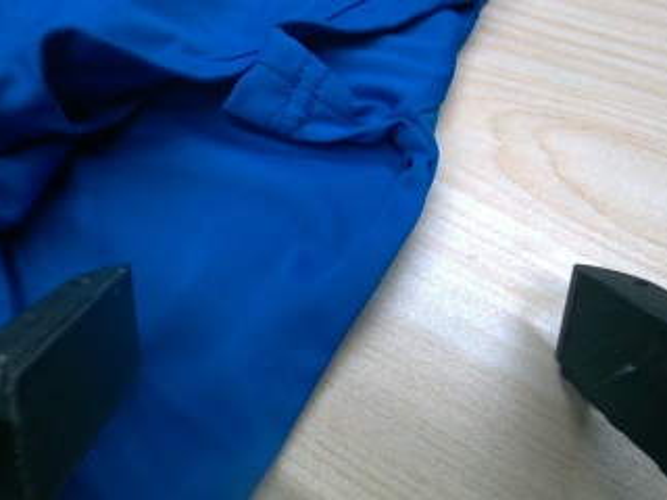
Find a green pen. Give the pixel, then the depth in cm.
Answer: Not in view
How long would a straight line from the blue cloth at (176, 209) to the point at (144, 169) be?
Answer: 1.4 cm
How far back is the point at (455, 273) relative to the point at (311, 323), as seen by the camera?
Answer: 2.5 cm
